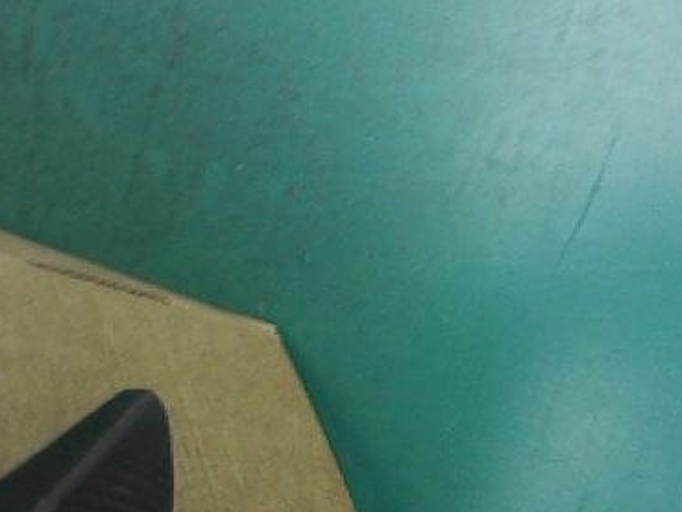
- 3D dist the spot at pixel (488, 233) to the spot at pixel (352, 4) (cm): 8.0
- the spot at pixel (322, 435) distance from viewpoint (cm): 28.3
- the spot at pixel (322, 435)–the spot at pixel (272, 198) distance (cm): 7.4
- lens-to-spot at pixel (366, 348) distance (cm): 27.8
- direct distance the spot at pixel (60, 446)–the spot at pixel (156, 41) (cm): 21.2
